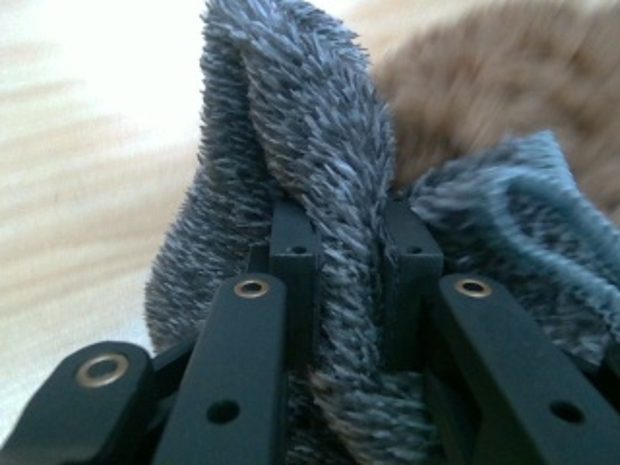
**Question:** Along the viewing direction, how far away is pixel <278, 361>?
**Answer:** 6.0 cm

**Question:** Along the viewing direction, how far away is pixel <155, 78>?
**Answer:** 23.5 cm

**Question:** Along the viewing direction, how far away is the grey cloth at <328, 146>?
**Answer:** 9.7 cm

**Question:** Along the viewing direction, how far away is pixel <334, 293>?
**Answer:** 8.9 cm

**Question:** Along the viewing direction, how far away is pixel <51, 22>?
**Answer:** 24.6 cm

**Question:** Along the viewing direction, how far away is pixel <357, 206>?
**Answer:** 9.5 cm

